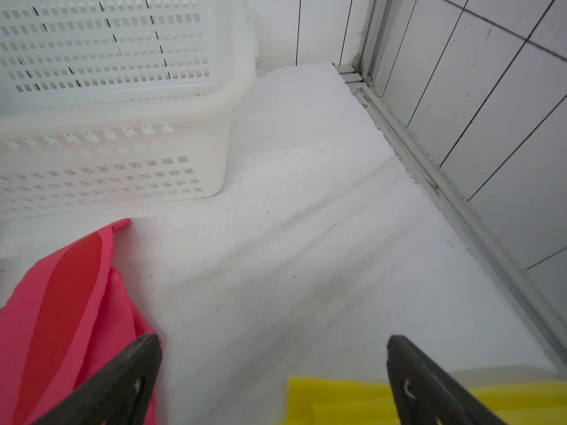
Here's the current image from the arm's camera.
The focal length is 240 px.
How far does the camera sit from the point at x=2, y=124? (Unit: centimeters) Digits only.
12.2

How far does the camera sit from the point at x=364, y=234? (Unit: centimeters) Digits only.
20.5

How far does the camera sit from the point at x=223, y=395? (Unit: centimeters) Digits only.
13.6

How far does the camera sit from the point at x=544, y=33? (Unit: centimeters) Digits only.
19.8

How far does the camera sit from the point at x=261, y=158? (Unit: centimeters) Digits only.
25.4

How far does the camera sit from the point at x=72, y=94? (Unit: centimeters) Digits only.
32.0

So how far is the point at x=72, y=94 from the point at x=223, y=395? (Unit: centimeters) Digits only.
40.8

